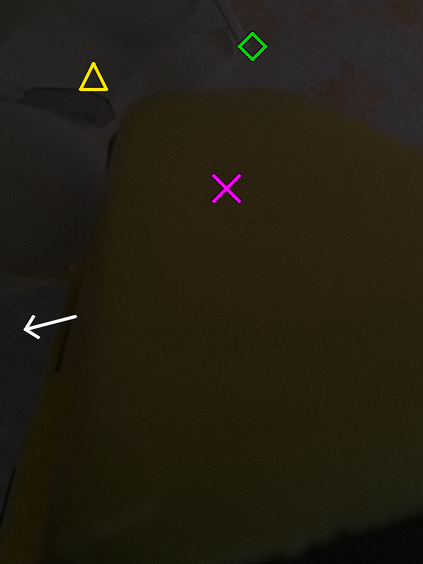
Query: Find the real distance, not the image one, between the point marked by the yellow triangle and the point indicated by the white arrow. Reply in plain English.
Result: Taking depth into account, the point marked by the yellow triangle and the point indicated by the white arrow are 49.8 cm apart.
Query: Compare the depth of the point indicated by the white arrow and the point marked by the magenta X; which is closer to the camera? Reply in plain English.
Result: In the comparison between the point indicated by the white arrow and the point marked by the magenta X, the closer to the camera is the point marked by the magenta X.
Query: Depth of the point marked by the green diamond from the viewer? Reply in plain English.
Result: The range from the camera to the point marked by the green diamond is 52.6 cm.
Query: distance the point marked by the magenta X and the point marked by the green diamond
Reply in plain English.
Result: A straight line from the point marked by the magenta X to the point marked by the green diamond would be 51.1 cm long.
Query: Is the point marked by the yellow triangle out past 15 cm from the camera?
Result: no
